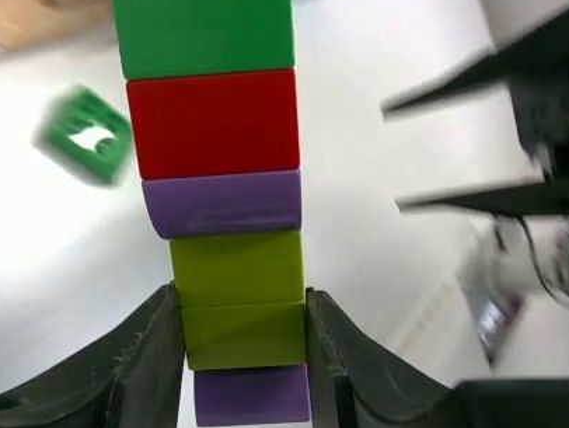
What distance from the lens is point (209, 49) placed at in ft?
0.33

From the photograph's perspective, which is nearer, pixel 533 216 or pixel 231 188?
pixel 231 188

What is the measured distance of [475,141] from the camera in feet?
2.32

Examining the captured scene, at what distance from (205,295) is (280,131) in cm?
4.7

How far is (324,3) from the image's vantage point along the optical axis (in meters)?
0.51

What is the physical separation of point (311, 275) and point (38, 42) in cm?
25.2

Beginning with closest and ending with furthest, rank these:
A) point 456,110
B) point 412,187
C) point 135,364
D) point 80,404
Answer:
point 80,404, point 135,364, point 412,187, point 456,110

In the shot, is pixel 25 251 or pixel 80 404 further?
pixel 25 251

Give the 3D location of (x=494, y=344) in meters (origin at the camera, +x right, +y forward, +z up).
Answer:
(0.247, 0.647, -0.154)

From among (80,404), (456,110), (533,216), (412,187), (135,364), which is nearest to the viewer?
(80,404)

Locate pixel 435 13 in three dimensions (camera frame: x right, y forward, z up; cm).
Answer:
(18.2, 67.5, 24.2)

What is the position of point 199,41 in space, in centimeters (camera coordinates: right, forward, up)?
(-1.5, 10.0, 3.1)

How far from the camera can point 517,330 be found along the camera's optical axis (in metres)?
0.71

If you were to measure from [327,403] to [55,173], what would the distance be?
245mm

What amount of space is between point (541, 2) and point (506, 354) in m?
0.49

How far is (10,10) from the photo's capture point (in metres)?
0.29

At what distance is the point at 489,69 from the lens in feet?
0.90

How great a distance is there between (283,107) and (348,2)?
0.47 metres

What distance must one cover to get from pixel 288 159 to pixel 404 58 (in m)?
0.53

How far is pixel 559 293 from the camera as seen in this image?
25.26 inches

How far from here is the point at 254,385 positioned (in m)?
0.14

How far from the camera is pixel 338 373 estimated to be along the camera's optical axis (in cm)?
8.7
